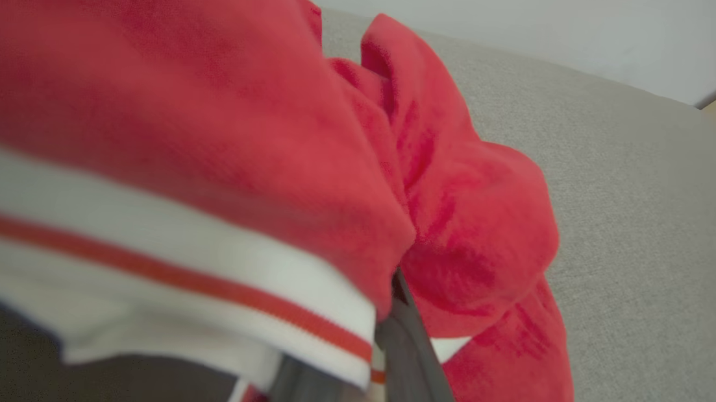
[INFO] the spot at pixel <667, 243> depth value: 7.8 inches
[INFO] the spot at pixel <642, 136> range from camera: 11.2 inches
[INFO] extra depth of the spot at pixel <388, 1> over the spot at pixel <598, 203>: 7.3 inches
